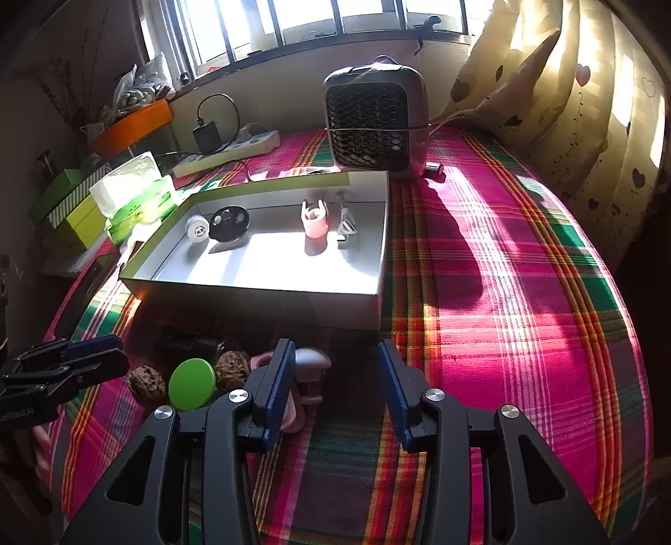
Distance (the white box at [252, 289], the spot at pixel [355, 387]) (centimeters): 8
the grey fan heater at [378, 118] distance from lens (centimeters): 22
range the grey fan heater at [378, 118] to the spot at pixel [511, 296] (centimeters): 20
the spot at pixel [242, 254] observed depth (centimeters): 23
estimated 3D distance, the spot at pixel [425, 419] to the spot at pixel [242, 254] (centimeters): 21
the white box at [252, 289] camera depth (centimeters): 14
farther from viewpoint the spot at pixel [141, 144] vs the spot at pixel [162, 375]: spot at pixel [141, 144]
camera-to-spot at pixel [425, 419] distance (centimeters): 7
